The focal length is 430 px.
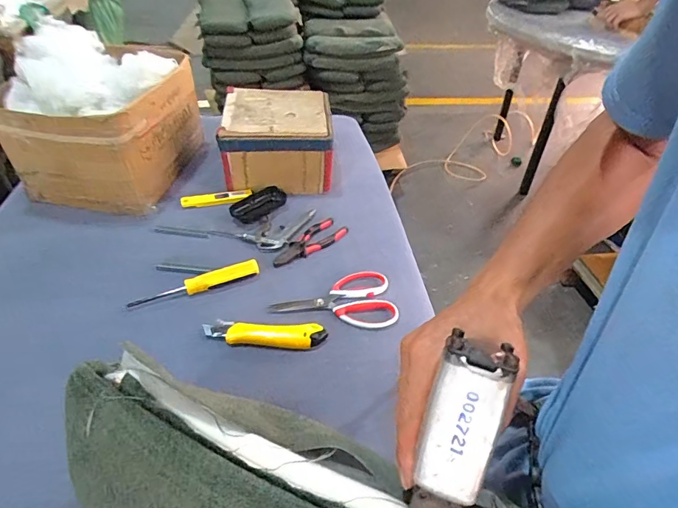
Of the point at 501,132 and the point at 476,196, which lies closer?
the point at 476,196

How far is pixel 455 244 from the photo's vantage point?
6.821ft

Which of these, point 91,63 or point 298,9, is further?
point 298,9

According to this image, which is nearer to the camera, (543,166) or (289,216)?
(289,216)

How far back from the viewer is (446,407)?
25.0 centimetres

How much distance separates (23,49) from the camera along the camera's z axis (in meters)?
0.766

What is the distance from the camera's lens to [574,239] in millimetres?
351

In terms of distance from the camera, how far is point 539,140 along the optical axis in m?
2.122

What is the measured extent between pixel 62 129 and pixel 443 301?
1.370m

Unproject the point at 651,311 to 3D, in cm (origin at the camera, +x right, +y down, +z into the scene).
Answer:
(17.0, 3.2, 23.6)

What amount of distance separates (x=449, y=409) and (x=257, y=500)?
0.467ft

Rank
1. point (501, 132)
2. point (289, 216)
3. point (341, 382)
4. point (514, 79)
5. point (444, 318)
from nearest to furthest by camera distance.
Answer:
point (444, 318) < point (341, 382) < point (289, 216) < point (514, 79) < point (501, 132)

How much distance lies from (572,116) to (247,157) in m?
1.668

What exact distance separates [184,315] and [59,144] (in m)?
0.379

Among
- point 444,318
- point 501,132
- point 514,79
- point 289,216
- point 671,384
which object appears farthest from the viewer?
point 501,132

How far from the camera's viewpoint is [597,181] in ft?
1.155

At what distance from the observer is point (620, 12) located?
166.2 centimetres

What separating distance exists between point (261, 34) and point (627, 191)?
6.670 feet

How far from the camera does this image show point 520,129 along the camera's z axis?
2413 mm

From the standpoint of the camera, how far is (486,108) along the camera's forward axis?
2.655m

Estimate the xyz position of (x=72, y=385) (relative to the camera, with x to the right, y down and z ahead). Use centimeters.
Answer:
(-21.5, 10.6, 35.0)

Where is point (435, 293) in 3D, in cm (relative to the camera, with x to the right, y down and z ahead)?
(39.3, 16.0, 175.8)

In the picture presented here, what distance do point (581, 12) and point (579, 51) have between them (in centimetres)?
31.2
